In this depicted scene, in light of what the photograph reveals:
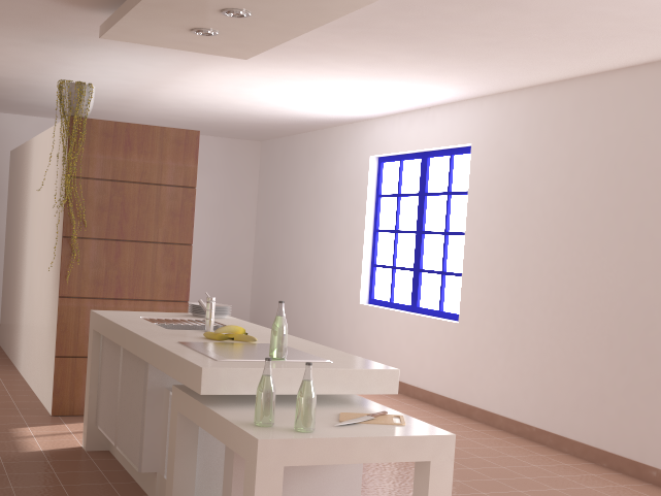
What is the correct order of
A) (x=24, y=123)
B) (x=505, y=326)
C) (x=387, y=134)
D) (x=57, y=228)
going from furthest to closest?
1. (x=24, y=123)
2. (x=387, y=134)
3. (x=505, y=326)
4. (x=57, y=228)

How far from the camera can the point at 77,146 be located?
6011 millimetres

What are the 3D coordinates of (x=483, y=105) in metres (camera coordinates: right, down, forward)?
(1.19, -1.11, 7.23)

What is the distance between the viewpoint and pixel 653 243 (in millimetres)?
5552

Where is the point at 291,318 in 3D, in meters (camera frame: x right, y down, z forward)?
(-0.45, 0.80, 10.39)

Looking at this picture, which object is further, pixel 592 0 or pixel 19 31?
pixel 19 31

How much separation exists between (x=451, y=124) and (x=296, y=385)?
15.1 feet

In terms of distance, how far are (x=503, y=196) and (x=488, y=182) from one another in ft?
0.79

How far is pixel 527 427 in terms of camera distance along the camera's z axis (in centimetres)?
647

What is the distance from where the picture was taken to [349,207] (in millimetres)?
9231

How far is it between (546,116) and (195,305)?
9.50 ft

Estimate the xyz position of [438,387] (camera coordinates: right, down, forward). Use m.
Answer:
(0.89, 1.15, 7.55)

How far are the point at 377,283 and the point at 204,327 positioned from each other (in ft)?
13.8

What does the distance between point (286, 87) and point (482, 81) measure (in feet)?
5.28

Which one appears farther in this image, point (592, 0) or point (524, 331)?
point (524, 331)

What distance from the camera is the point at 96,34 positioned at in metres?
5.76

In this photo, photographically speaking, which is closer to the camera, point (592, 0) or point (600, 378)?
point (592, 0)

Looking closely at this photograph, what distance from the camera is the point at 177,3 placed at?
4310 millimetres

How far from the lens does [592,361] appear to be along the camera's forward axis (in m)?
5.95

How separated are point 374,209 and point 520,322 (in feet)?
8.63

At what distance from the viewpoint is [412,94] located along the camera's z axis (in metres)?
7.31

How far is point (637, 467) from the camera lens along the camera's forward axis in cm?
553

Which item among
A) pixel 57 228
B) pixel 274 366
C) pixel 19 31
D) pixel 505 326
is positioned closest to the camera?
pixel 274 366
